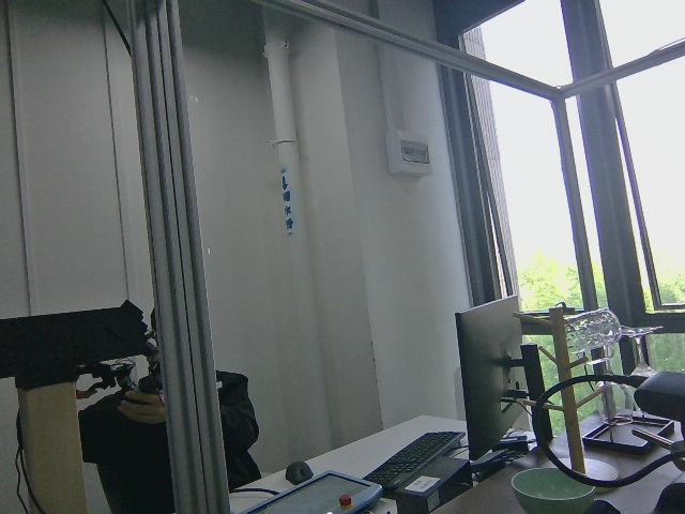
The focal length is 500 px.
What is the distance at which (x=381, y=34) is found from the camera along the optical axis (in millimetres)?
1051

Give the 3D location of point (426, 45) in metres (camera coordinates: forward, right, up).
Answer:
(1.078, 0.181, 0.464)

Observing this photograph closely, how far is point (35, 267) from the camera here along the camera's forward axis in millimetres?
2218

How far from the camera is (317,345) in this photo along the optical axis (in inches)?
110.08

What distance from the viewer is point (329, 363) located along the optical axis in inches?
109.65

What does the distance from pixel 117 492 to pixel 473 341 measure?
108.5 cm

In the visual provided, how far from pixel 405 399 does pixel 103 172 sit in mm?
1945

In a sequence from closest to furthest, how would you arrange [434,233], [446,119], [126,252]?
[126,252], [434,233], [446,119]

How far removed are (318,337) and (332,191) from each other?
824 millimetres

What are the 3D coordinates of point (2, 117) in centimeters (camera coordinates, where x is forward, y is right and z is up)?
(222.8, -153.2, 64.2)

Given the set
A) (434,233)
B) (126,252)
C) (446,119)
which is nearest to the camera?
(126,252)

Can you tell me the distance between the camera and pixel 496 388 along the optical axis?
3.919ft

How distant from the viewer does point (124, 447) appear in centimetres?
138.9

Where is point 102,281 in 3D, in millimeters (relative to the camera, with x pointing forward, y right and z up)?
(2391, -1156, -102)

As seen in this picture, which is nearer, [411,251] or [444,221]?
[411,251]

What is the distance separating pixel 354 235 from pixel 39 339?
1.778 meters

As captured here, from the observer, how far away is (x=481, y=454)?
108.0 cm

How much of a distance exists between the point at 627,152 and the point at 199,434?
2941mm

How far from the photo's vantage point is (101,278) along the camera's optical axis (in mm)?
2392

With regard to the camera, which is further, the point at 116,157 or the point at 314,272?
the point at 314,272

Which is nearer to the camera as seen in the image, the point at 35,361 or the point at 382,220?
the point at 35,361

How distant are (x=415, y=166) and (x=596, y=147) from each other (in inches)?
39.95

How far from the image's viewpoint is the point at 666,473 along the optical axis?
3.136ft
